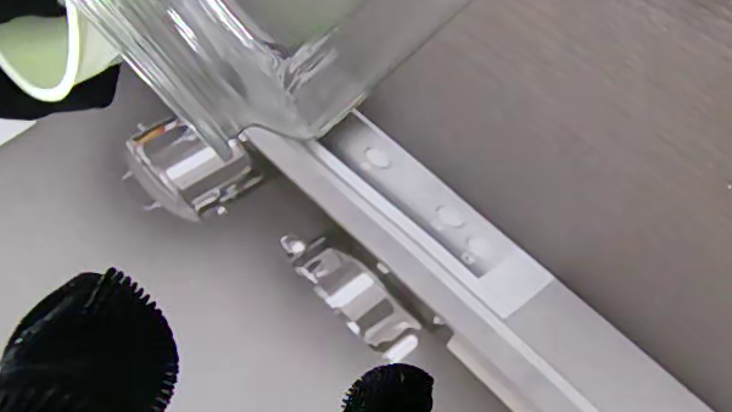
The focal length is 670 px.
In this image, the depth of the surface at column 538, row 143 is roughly 0.37 m.
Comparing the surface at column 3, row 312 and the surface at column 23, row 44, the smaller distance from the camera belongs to the surface at column 23, row 44.
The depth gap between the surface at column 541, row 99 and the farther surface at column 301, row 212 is 0.27 m.
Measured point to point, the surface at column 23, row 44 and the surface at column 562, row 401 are 0.39 m apart.
